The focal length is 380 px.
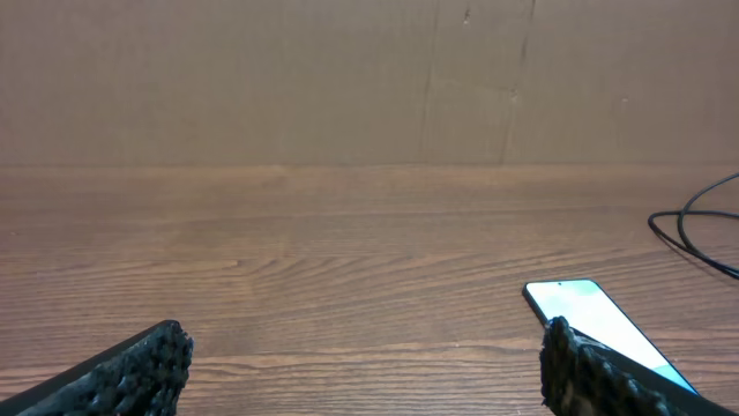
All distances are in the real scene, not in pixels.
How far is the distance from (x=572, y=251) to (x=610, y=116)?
0.343 m

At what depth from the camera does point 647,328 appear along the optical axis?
1.089 ft

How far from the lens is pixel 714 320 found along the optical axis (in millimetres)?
343

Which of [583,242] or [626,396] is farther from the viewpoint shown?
[583,242]

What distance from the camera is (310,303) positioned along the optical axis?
34.5 cm

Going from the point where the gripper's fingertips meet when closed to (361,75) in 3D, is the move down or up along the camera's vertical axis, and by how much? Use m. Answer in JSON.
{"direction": "up", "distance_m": 0.234}

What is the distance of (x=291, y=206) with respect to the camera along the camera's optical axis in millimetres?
500

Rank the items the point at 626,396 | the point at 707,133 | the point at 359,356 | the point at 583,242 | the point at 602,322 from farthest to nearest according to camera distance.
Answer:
the point at 707,133, the point at 583,242, the point at 602,322, the point at 359,356, the point at 626,396

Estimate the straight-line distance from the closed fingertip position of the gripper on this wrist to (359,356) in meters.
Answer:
0.217

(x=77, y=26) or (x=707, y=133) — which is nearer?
(x=77, y=26)

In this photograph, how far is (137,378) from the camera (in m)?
0.077

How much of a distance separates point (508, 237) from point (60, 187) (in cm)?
60.9

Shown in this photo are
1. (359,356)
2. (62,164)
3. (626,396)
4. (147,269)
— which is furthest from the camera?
(62,164)

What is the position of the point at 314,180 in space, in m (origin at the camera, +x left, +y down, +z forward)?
(0.085, -0.042, 0.570)

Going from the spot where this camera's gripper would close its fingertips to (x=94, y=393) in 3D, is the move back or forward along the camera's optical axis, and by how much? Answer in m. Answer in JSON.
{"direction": "back", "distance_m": 0.029}

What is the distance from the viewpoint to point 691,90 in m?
0.631

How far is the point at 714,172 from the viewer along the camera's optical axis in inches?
25.75

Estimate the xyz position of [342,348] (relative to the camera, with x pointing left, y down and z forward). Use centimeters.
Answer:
(2.3, 11.3, 30.2)

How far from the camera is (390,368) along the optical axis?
11.32 inches

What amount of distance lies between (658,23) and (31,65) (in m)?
0.923

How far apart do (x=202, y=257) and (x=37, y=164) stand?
0.406m

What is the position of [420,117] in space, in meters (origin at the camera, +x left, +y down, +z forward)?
(-0.081, -0.147, 0.607)

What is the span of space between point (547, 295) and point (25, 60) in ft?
2.370

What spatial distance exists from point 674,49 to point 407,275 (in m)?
0.592

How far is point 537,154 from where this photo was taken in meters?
0.658

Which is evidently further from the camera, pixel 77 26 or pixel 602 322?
pixel 77 26

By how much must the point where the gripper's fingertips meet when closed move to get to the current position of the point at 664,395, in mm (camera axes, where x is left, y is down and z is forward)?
(-49, -3, -35)
